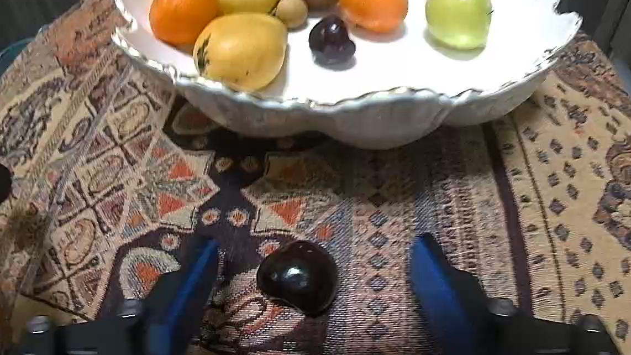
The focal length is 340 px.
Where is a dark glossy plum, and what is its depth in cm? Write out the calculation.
Position in the image: (298, 275)
Edge pixels: (265, 258), (336, 291)
Span in the image = sqrt((336 - 265)**2 + (291 - 258)**2) = 78 px
Real span ~ 2.8 cm
Depth = focal length * real span / span in the image = 340 * 2.8 / 78 = 12.2 cm
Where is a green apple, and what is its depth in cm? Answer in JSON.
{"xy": [458, 6], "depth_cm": 18.3}
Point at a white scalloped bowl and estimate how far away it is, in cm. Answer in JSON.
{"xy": [375, 113], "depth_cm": 10.4}
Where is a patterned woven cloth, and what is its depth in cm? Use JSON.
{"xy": [559, 201], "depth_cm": 14.2}
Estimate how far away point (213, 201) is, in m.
0.155
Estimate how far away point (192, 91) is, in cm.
11.0
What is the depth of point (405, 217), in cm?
14.7
